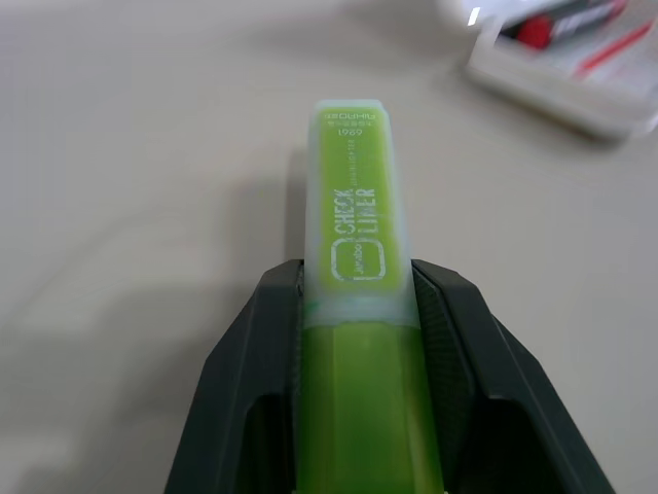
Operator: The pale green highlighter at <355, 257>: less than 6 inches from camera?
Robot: yes
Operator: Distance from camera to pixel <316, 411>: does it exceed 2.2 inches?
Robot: yes
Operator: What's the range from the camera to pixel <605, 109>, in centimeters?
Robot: about 17 centimeters
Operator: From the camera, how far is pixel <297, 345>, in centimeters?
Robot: about 7 centimeters
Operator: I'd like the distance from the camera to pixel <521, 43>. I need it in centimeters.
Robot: about 21 centimeters
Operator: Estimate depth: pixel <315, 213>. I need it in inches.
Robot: about 4 inches
